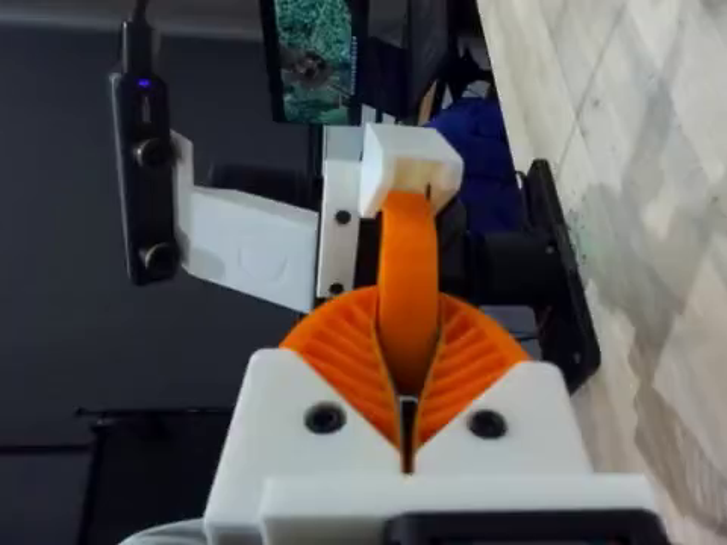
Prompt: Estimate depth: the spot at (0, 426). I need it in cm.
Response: 127.4 centimetres

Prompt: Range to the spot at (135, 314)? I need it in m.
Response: 1.425 metres

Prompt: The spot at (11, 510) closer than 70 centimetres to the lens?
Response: nope

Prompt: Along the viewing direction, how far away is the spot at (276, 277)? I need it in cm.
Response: 31.8 centimetres

